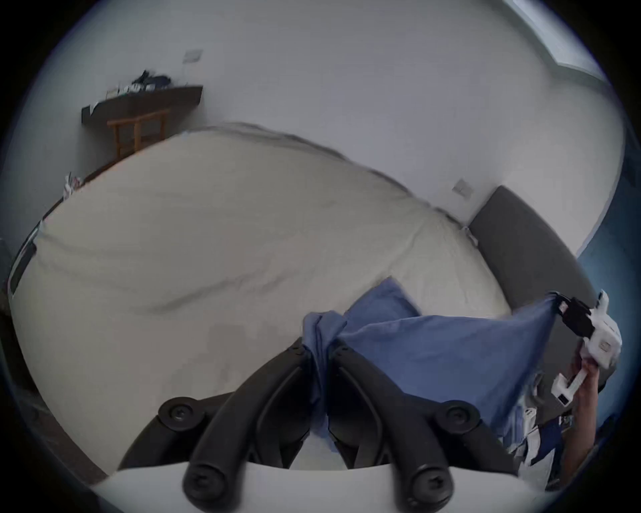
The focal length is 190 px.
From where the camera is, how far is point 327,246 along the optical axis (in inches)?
17.32

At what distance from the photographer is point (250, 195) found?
18.59 inches

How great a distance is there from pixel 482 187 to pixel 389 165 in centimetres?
78.6

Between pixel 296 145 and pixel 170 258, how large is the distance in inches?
35.67

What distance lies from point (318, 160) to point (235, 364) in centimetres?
89.2

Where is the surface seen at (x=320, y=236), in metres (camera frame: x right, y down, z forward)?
(-0.001, -0.051, 0.459)

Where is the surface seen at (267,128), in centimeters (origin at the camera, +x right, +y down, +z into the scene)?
(-34.1, -83.1, 101.2)

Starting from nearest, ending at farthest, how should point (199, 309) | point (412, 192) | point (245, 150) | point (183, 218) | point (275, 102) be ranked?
point (199, 309)
point (183, 218)
point (245, 150)
point (275, 102)
point (412, 192)

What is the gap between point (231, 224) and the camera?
379mm

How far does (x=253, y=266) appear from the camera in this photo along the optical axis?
1.091 ft

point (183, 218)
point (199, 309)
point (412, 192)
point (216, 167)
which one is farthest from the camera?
point (412, 192)

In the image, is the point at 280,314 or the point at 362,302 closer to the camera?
the point at 280,314

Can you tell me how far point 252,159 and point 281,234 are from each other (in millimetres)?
427

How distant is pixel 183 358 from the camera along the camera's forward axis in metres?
0.188

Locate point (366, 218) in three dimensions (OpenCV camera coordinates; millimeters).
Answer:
(150, -130, 610)

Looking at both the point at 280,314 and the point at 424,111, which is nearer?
the point at 280,314

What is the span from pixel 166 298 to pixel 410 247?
0.660m

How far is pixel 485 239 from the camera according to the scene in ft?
3.289

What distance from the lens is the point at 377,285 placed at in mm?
416

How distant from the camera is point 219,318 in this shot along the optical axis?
248mm

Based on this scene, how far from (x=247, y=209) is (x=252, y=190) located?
0.098 m

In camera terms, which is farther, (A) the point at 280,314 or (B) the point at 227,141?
(B) the point at 227,141

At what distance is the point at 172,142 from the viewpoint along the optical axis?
56.9 centimetres
